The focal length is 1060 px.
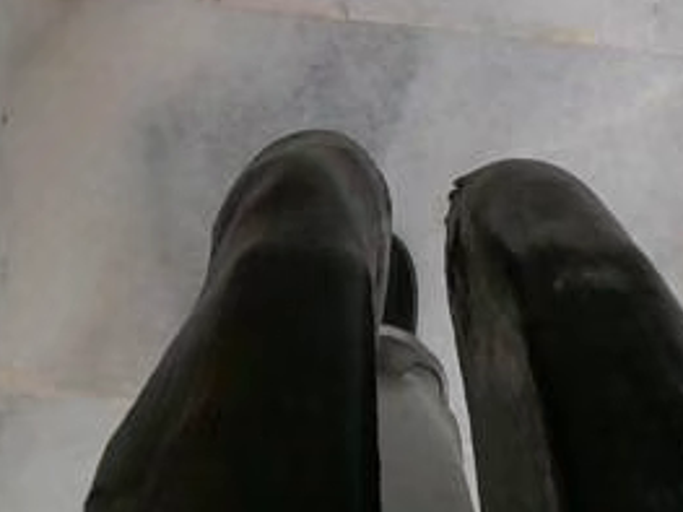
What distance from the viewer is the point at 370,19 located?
24.69 inches

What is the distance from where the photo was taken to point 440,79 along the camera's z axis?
0.630 meters

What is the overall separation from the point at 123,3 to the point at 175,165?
0.105 meters

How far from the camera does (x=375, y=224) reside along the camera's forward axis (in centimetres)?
9.4

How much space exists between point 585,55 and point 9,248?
0.376m

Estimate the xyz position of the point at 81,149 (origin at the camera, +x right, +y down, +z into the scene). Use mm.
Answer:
(-162, -67, 647)

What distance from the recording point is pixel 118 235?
653 mm

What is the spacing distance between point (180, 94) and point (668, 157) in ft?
0.988

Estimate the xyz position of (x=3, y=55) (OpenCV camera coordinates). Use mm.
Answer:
(-212, -125, 642)

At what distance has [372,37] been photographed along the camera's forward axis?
2.062 ft

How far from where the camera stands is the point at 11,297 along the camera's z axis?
66.1 cm

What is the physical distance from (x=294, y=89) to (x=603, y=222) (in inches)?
22.12

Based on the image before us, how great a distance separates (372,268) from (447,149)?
22.13 inches

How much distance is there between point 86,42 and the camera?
2.096 feet

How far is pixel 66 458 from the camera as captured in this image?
0.671 meters

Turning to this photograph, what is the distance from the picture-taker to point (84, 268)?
65.6 cm

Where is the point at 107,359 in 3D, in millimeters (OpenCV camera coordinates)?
(-146, 63, 662)
